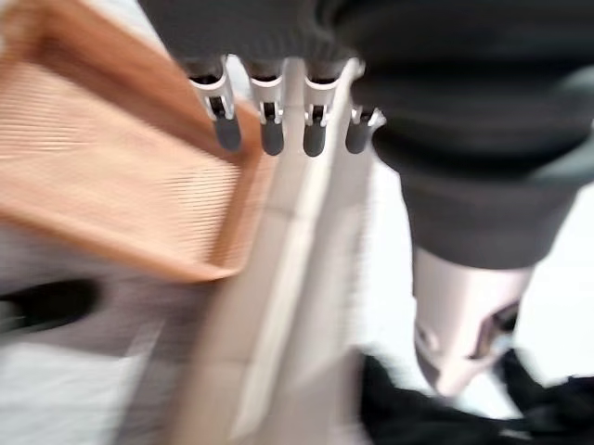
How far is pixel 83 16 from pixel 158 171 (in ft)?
0.754

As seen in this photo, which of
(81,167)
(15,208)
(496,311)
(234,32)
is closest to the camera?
(234,32)

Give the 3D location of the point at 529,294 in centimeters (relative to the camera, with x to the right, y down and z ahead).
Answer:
(37.4, 9.2, 48.0)

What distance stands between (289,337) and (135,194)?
1.177 feet

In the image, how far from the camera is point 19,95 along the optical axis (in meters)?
0.400

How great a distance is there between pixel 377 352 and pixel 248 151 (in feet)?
1.377

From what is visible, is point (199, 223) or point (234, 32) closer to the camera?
point (234, 32)

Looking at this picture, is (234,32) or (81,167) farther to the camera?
(81,167)

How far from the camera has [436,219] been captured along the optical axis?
0.079 m

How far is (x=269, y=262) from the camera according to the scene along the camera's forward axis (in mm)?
483

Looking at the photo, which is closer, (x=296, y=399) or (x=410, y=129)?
(x=410, y=129)

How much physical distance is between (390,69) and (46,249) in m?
0.664

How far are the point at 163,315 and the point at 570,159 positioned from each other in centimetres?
66.5

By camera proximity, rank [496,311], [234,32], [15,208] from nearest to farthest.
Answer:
[234,32]
[496,311]
[15,208]

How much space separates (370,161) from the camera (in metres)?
0.520

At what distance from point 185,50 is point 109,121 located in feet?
1.694

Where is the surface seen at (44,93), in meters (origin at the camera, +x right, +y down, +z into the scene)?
(-0.384, -0.216, 0.421)

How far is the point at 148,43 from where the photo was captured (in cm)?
40.7

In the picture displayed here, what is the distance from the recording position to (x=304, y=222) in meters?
0.522

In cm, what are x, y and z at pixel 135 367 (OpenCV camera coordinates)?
(-32.3, 24.7, 55.5)

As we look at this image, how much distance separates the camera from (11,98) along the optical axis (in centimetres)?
39.4

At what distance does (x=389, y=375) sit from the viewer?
338 mm

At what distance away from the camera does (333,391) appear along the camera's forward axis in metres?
0.366
